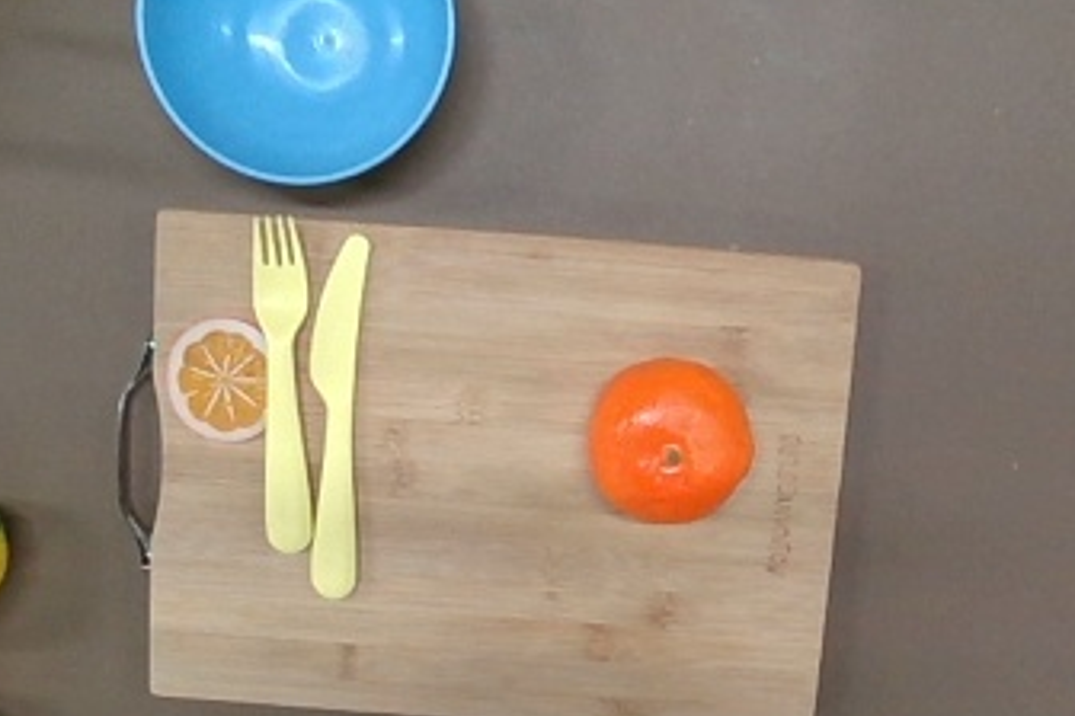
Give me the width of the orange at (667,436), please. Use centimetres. 7.2 centimetres
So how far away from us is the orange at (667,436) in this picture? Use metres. 0.536 metres
